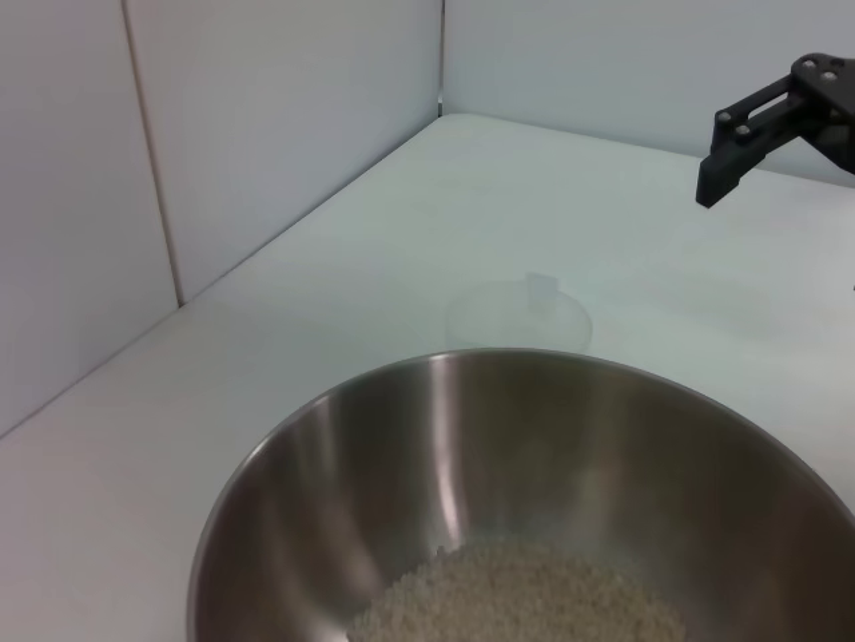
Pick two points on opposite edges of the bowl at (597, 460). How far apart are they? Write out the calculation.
Real span ≈ 21.4 cm
Opposite edges: (221, 496), (834, 496)
Span in the image = 834 − 221 = 613 px
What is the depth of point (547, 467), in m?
0.360
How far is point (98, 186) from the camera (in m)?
0.438
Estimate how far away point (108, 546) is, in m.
0.376
